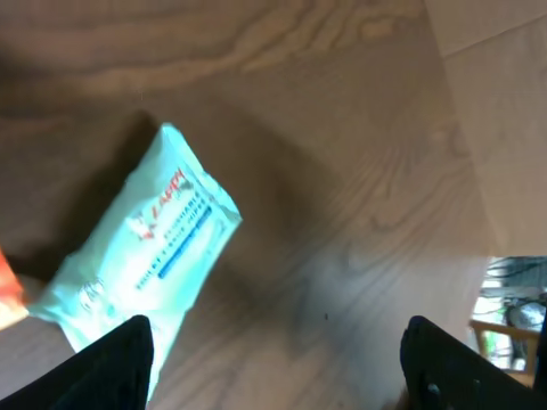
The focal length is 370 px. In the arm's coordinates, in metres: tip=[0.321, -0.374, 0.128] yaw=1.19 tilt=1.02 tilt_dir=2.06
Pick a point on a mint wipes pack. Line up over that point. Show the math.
Mint wipes pack: at (137, 271)
Going straight down, the gripper lands at: (106, 319)
Offset right in the picture ~ 0.012 m
Offset up in the picture ~ 0.021 m
Picture right, in the arm's axes = (cos(yaw), sin(yaw)) = (cos(1.19), sin(1.19)) = (0.372, 0.928)
Picture up, in the arm's axes = (-sin(yaw), cos(yaw)) = (-0.928, 0.372)
Move = offset right * picture right + offset up * picture up = 0.012 * (0.372, 0.928) + 0.021 * (-0.928, 0.372) = (-0.015, 0.019) m
New position = tip + move = (0.321, -0.374) + (-0.015, 0.019) = (0.306, -0.355) m
Distance to move = sqrt((-0.015)**2 + 0.019**2) = 0.024 m
Lined up before moving (within 0.02 m)? 0.024 >= 0.02, so no
